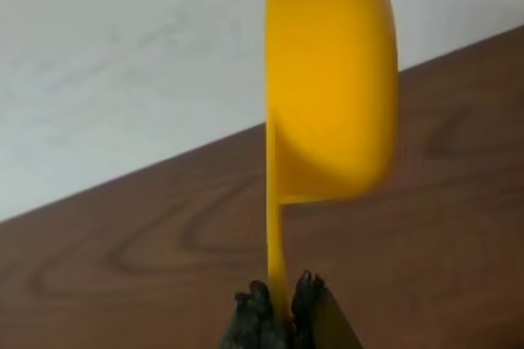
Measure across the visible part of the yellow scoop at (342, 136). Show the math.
True span ≈ 2.5 cm
Opposite edges: (267, 136), (395, 136)
Span in pixels = 395 − 267 = 128 px
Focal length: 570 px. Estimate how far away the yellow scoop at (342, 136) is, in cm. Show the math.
Depth = focal length × true span / span in pixels = 570 × 2.5 / 128 = 11.1 cm
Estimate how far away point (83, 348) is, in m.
0.52
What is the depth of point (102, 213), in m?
0.62
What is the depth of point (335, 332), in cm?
7.7
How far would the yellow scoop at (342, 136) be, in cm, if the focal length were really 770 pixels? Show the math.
Depth = focal length × true span / span in pixels = 770 × 2.5 / 128 = 15.0 cm
